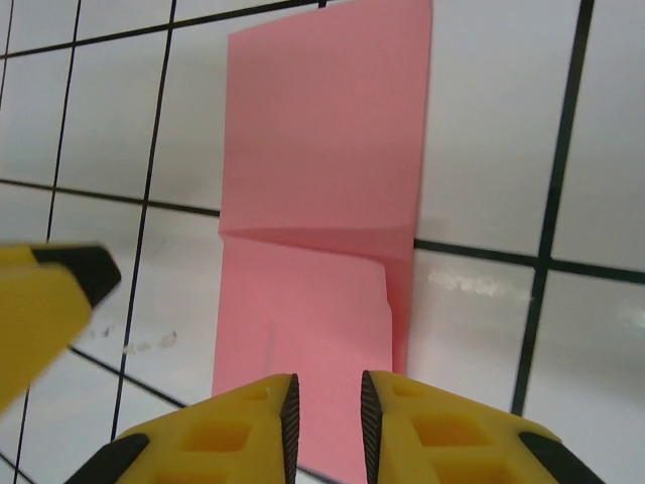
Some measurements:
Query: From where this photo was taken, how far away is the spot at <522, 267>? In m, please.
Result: ~0.129 meters
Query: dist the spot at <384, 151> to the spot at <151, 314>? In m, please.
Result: ~0.153 meters
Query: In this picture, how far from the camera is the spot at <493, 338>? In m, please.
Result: ~0.133 meters
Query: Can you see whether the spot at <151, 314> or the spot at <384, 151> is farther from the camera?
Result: The spot at <151, 314>
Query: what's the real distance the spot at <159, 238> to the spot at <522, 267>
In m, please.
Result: ~0.178 meters
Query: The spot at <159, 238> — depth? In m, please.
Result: ~0.217 meters
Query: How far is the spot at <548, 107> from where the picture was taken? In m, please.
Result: ~0.128 meters
